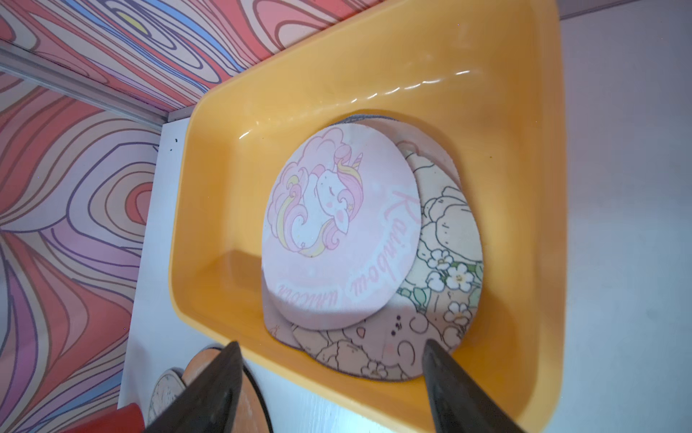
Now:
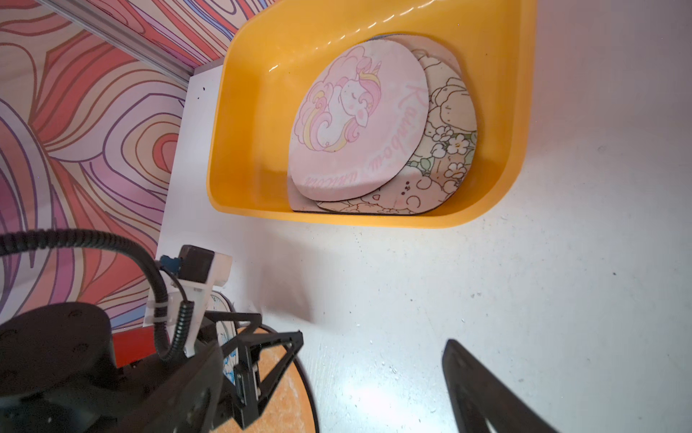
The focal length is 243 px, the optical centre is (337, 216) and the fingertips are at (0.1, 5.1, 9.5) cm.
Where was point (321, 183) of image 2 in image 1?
[296, 298]
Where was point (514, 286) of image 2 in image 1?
out of view
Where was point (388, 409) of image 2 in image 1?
out of view
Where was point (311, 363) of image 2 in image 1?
out of view
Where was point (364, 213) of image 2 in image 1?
[344, 372]
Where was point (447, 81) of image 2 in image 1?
[442, 190]
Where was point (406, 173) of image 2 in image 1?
[396, 303]
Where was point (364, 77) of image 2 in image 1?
[343, 170]
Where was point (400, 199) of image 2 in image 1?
[390, 344]
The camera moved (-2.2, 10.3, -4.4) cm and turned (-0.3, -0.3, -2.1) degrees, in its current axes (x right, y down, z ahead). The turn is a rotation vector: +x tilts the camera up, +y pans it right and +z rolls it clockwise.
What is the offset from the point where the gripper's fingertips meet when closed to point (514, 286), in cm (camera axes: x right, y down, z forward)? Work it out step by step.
In image 1: out of view, so can't triangulate
Estimated depth ~ 19.6 cm
Right of the camera ~ 14.4 cm
Down from the camera ~ 5.3 cm
From the fingertips = (right, down, depth) - fingertips = (14.4, 5.3, 19.6) - (0.1, 5.1, 9.5) = (14.3, 0.2, 10.1) cm
Between the fingers? no
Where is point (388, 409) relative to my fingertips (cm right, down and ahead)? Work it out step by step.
In image 1: out of view, so can't triangulate
Estimated depth ~ 23.7 cm
Right of the camera ~ 5.0 cm
Down from the camera ~ 17.6 cm
From the fingertips = (right, down, depth) - fingertips = (5.0, 17.6, 23.7) - (0.1, 5.1, 9.5) = (4.9, 12.5, 14.2) cm
Between the fingers? no
